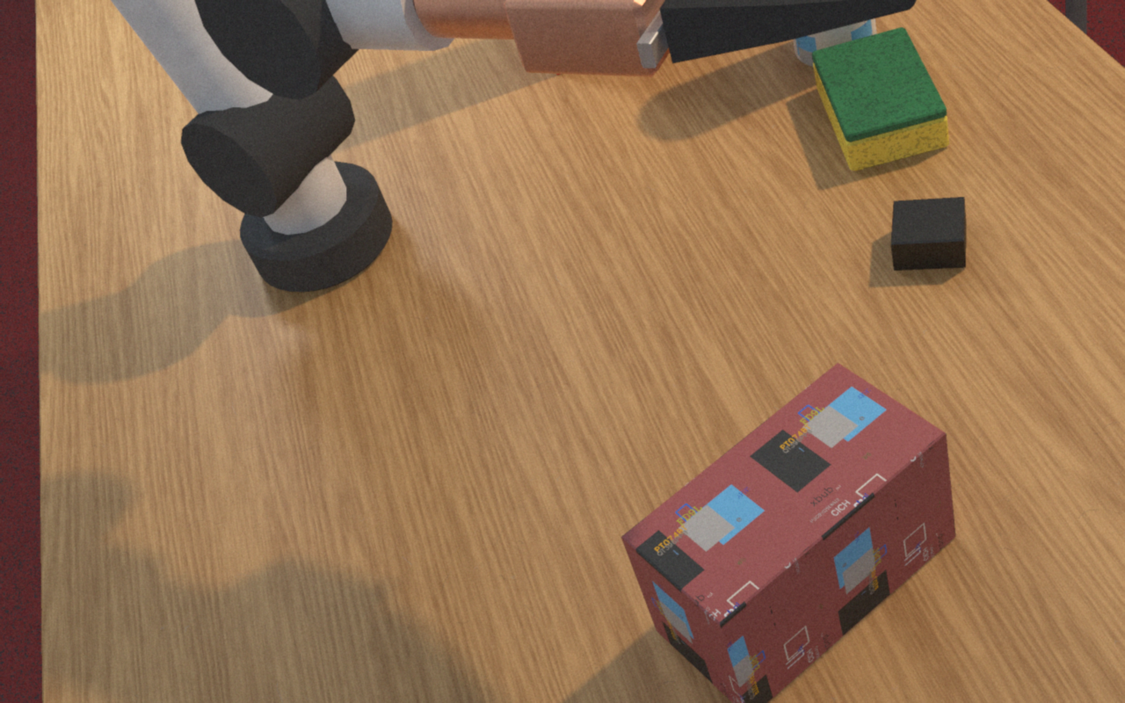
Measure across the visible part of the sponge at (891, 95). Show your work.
Physical span ≈ 6.3 cm
Opposite edges: (827, 113), (934, 84)
Apparent span = √((934 - 827)² + (113 - 84)²) = 111 px
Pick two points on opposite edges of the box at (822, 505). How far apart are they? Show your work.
Physical span ≈ 14.9 cm
Opposite edges: (668, 642), (922, 418)
Apparent span = √((922 - 668)² + (642 - 418)²) = 339 px
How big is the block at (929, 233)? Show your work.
Physical span ≈ 3.8 cm
Opposite edges: (892, 235), (965, 232)
Apparent span = √((965 - 892)² + (235 - 232)²) = 73 px
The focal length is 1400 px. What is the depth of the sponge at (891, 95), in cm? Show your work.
Distance = focal length × physical span / apparent span = 1400 × 6.3 / 111 = 79.5 cm
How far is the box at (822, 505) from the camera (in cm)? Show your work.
Distance = focal length × physical span / apparent span = 1400 × 14.9 / 339 = 61.5 cm
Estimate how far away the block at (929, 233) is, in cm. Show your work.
Distance = focal length × physical span / apparent span = 1400 × 3.8 / 73 = 72.9 cm
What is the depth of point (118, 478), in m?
0.809
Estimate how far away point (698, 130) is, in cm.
89.5
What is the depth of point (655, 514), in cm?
59.7
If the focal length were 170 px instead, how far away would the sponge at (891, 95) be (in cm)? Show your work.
Distance = focal length × physical span / apparent span = 170 × 6.3 / 111 = 9.6 cm
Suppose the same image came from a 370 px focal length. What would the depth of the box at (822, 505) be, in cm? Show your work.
Distance = focal length × physical span / apparent span = 370 × 14.9 / 339 = 16.3 cm
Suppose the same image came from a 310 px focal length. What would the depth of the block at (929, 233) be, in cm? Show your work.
Distance = focal length × physical span / apparent span = 310 × 3.8 / 73 = 16.1 cm
